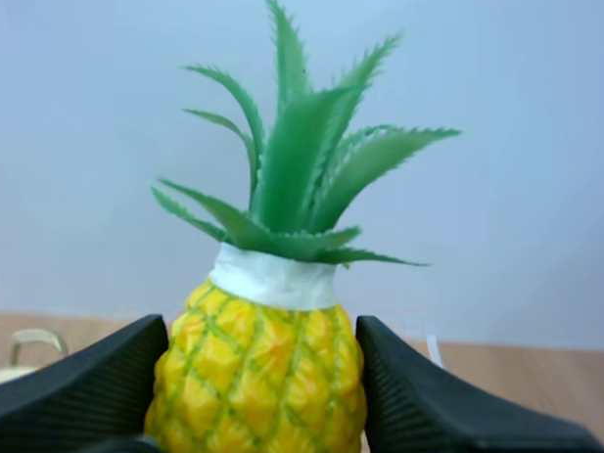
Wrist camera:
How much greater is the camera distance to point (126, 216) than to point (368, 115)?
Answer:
Around 76 millimetres, I think.
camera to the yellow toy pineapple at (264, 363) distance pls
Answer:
The camera is 85 millimetres from the yellow toy pineapple at (264, 363).
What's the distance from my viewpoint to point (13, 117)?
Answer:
Approximately 318 millimetres.
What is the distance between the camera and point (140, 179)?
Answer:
It's about 347 millimetres away.
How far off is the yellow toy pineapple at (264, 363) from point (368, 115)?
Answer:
Roughly 251 millimetres in a straight line.
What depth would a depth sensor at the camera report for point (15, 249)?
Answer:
407 millimetres or so.
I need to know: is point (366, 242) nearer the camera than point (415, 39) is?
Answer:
No.
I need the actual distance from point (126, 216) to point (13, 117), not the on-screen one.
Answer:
My estimate is 121 millimetres.
